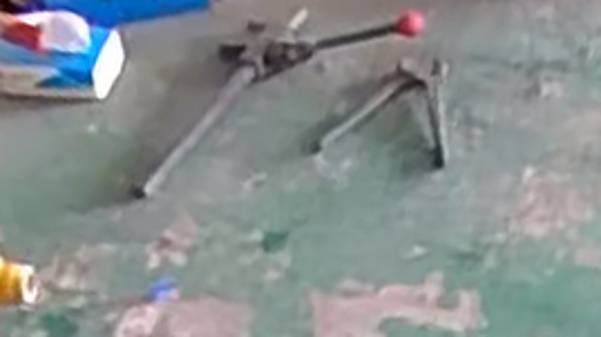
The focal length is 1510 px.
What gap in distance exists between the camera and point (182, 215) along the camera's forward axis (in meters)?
1.66

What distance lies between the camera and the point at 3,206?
171.7 centimetres

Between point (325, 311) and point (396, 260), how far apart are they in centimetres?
10.1

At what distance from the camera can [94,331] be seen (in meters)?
1.54

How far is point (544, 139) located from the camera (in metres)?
1.72

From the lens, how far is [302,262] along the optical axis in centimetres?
160.1

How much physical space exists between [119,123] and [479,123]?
1.452ft

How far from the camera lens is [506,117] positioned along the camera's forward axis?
1754mm

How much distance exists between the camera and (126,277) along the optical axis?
1.61m

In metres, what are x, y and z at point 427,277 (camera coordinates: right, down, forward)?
(0.130, 0.112, 1.541)

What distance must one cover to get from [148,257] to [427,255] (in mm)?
299

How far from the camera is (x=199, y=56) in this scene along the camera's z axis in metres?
1.87

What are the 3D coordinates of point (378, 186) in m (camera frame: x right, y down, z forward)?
(0.087, 0.020, 1.684)

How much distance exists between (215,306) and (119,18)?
57.6 centimetres

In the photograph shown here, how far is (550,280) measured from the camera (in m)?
1.55

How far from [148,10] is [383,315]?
0.67m

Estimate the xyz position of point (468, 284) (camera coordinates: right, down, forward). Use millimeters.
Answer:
(170, 118, 1520)

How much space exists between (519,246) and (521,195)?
76 mm
